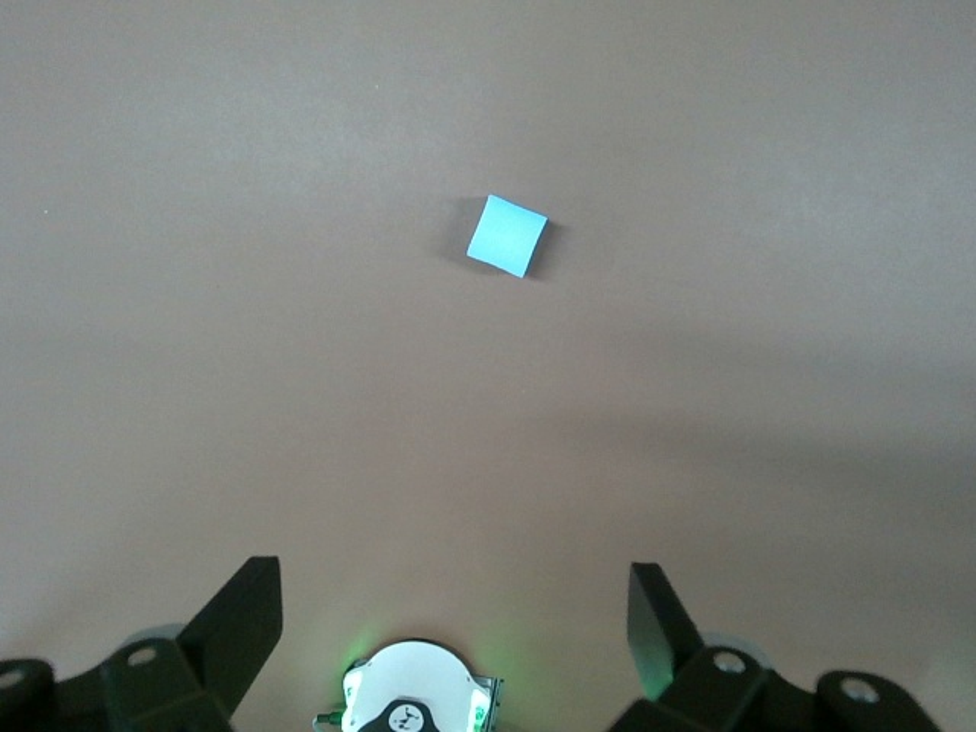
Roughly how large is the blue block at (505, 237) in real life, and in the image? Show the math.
Actual span ≈ 6.0 cm
Edges: (494, 265), (518, 206)
Span in pixels = √((518 - 494)² + (265 - 206)²) = 64 px
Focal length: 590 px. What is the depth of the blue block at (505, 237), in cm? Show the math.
Depth = focal length · actual span / span in pixels = 590 · 6.0 / 64 = 55.3 cm
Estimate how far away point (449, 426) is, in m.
0.674
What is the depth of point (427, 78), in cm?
59.3
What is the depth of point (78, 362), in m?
0.679
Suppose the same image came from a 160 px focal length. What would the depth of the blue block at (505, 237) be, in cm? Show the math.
Depth = focal length · actual span / span in pixels = 160 · 6.0 / 64 = 15.0 cm
